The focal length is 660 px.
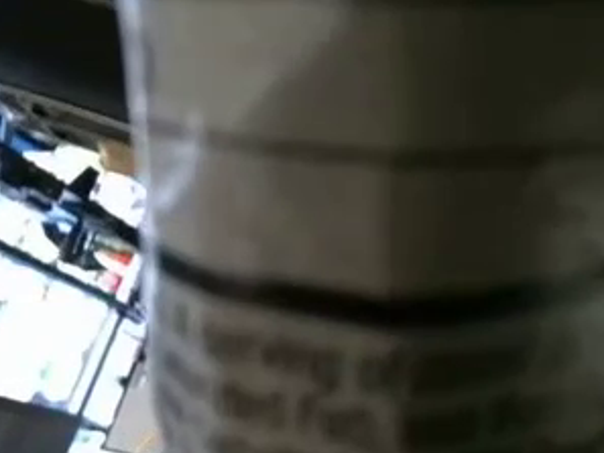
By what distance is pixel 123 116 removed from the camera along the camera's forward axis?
0.48m

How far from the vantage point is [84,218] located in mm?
2320

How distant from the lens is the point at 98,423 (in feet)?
11.80

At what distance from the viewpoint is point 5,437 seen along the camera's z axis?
331.3 cm

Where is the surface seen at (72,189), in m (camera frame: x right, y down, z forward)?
(-0.767, -0.121, 2.171)

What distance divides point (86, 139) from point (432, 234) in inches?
21.50

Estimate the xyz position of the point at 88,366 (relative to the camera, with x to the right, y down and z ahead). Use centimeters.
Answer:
(-119.3, 78.1, 355.5)

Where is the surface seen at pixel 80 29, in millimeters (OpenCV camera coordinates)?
(-165, -146, 494)

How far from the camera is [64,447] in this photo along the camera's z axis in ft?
11.57

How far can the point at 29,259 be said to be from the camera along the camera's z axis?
335.1 cm

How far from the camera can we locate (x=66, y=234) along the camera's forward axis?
2.49 meters

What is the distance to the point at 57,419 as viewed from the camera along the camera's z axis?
3.49 meters

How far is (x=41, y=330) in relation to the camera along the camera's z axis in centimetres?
341.2
